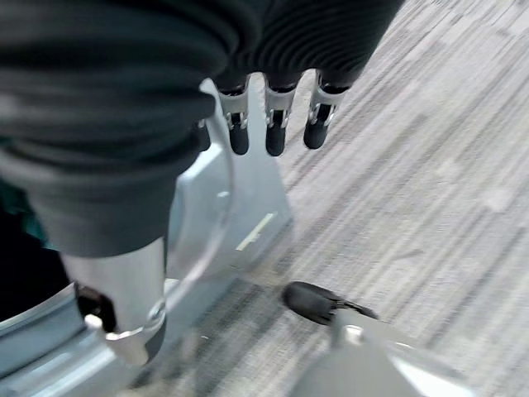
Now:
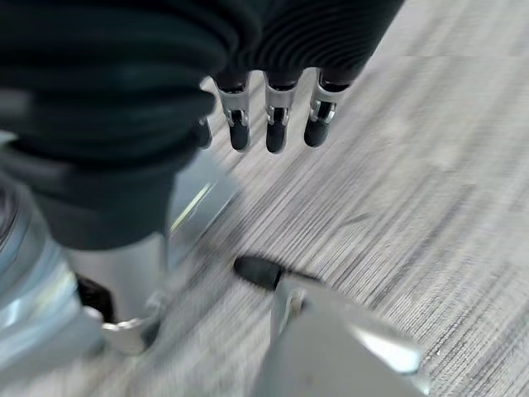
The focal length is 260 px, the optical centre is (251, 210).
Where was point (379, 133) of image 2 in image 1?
[430, 172]
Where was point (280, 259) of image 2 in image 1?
[331, 289]
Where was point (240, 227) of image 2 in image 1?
[290, 252]
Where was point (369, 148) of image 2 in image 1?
[420, 185]
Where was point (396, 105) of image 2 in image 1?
[445, 146]
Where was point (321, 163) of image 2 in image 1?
[372, 196]
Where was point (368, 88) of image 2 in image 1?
[417, 129]
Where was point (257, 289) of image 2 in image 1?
[307, 320]
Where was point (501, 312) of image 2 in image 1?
out of view
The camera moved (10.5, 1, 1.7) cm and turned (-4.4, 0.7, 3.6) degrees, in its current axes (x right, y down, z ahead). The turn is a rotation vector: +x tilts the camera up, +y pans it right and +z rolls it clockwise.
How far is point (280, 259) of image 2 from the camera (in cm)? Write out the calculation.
In image 1: (331, 289)
Lens distortion: small
Corrected for the turn = (331, 289) rotated by (4.4, -0.7, -3.6) degrees = (330, 262)
Disparity in x = 330 - 280 = 50 px
Pixels from centre = 330 - 251 = 79 px
Depth = (focal length × move right - pixels from centre × move ahead) / disparity = (260 × 10.5 - 79 × 1.7) / 50 = (2730 - 134.3) / 50 = 2595.7 / 50 = 51.9 cm
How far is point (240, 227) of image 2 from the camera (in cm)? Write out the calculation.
In image 1: (290, 252)
Lens distortion: small
Corrected for the turn = (290, 252) rotated by (4.4, -0.7, -3.6) degrees = (288, 229)
Disparity in x = 288 - 240 = 48 px
Pixels from centre = 288 - 251 = 37 px
Depth = (focal length × move right - pixels from centre × move ahead) / disparity = (260 × 10.5 - 37 × 1.7) / 48 = (2730 - 62.9) / 48 = 2667.1 / 48 = 55.6 cm
